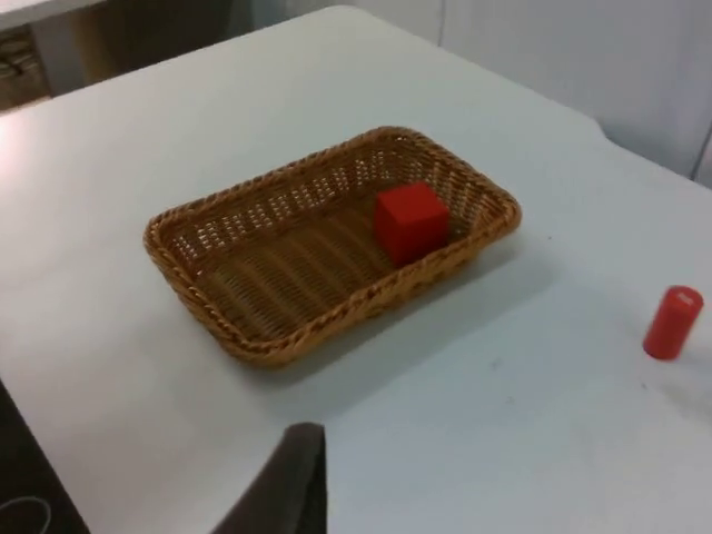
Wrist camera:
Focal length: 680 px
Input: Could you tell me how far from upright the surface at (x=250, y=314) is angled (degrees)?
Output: 90°
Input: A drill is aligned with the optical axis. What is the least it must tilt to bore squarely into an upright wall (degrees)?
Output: 42°
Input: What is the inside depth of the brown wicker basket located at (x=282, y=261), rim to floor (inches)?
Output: 2 inches
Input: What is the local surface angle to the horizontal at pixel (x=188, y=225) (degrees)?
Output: 76°
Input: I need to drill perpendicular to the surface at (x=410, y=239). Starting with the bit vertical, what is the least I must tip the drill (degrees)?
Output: 88°
